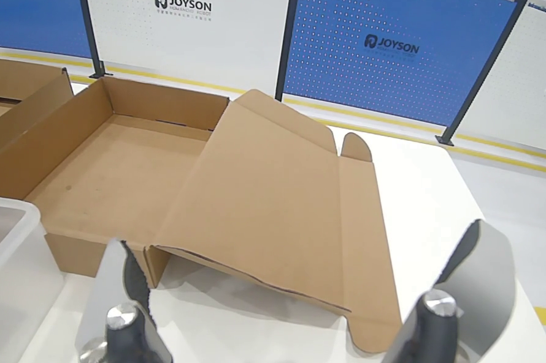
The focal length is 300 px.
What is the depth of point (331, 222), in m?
0.384
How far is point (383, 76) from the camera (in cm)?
221.5
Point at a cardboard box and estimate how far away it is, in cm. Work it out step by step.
Pixel: (257, 197)
Endpoints: (10, 140), (385, 240)
Size in the image = √((385 − 10)² + (240 − 140)²) = 388 px
True size ≈ 48.1 cm
Distance = focal length × true size / size in the image = 300 × 48.1 / 388 = 37.2 cm
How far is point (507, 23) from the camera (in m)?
1.859
